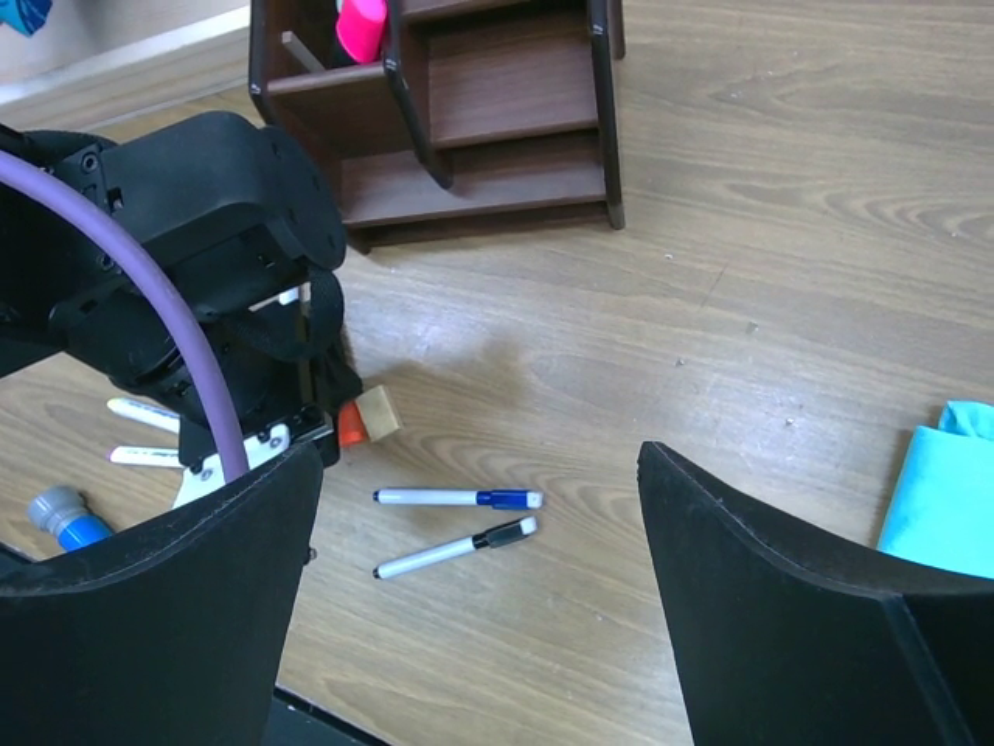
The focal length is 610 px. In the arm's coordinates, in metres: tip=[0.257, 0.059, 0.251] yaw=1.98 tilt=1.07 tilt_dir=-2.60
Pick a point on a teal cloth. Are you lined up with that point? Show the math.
Teal cloth: pixel (940, 516)
Where the gripper would land if it went straight down: (585, 474)
Error right in the image ≈ 0.183 m
Error up in the image ≈ -0.026 m
Image right, in the arm's axes = (cos(yaw), sin(yaw)) = (cos(1.98), sin(1.98)) = (-0.398, 0.917)
Image up, in the arm's axes = (-sin(yaw), cos(yaw)) = (-0.917, -0.398)
Move = error right × image right + error up × image up = 0.183 × (-0.398, 0.917) + (-0.026) × (-0.917, -0.398) = (-0.049, 0.178) m
Target = tip + move = (0.257, 0.059) + (-0.049, 0.178) = (0.208, 0.237) m
Distance to move = √((-0.049)² + 0.178²) = 0.185 m
Lined up (within 0.02 m)? 0.185 ≥ 0.02, so no
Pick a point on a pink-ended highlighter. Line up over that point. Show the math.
Pink-ended highlighter: pixel (361, 24)
Where the gripper would land if it went straight down: (585, 474)
Error right in the image ≈ -0.082 m
Error up in the image ≈ 0.211 m
Image right, in the arm's axes = (cos(yaw), sin(yaw)) = (cos(1.98), sin(1.98)) = (-0.398, 0.917)
Image up, in the arm's axes = (-sin(yaw), cos(yaw)) = (-0.917, -0.398)
Move = error right × image right + error up × image up = -0.082 × (-0.398, 0.917) + 0.211 × (-0.917, -0.398) = (-0.161, -0.159) m
Target = tip + move = (0.257, 0.059) + (-0.161, -0.159) = (0.096, -0.100) m
Distance to move = √((-0.161)² + (-0.159)²) = 0.226 m
Lined up to begin with (within 0.02 m)? 0.226 ≥ 0.02, so no
